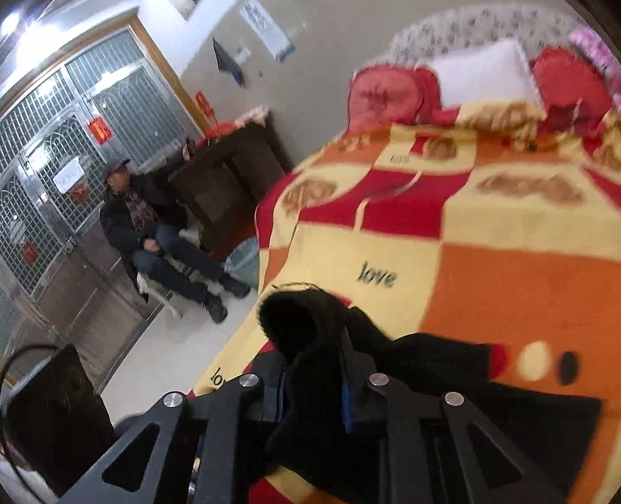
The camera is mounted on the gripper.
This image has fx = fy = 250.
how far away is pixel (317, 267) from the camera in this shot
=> about 37 cm
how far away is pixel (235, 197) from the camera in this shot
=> about 255 cm
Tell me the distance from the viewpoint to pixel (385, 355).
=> about 17 cm
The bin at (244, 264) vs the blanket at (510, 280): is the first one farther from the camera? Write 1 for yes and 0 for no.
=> 1
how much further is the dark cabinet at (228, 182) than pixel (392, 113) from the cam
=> about 176 cm
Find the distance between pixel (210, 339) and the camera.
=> about 133 cm
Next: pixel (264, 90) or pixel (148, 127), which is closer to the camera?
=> pixel (264, 90)
